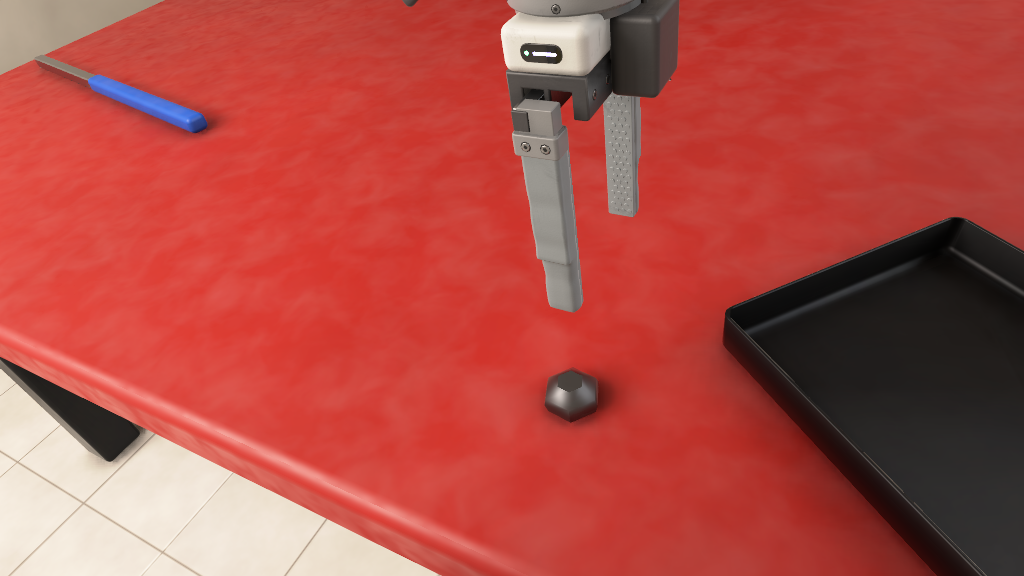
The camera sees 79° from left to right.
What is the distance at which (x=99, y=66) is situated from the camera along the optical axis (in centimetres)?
123.3

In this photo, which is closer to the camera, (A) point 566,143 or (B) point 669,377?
(A) point 566,143

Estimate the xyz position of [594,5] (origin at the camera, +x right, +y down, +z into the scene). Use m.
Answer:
(0.033, -0.112, 0.248)

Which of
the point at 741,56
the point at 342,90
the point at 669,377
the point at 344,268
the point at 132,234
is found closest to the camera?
the point at 669,377

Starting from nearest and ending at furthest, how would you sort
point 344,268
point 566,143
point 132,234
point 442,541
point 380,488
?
1. point 566,143
2. point 442,541
3. point 380,488
4. point 344,268
5. point 132,234

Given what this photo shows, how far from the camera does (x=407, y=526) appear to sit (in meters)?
0.41

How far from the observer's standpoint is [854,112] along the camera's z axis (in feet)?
2.28

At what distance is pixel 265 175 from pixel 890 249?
0.69 meters

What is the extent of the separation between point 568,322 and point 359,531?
0.23 metres

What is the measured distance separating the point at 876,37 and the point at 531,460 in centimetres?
75.6

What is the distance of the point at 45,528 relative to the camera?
4.814 ft

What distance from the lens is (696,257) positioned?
55.6cm

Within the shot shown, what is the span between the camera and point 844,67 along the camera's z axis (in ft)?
2.54

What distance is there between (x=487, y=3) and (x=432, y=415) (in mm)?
932

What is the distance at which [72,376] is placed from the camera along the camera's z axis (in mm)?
581

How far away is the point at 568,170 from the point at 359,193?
1.604 feet

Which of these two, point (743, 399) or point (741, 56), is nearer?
point (743, 399)

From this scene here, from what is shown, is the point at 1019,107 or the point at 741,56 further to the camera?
the point at 741,56

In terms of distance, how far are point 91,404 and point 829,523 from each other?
5.428 ft

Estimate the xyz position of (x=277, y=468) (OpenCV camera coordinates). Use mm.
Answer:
(-174, 134, 463)

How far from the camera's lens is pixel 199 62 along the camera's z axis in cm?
115.9

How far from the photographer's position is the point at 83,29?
2358 millimetres

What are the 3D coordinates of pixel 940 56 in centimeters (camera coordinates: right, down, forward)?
(52.0, -28.1, 75.8)
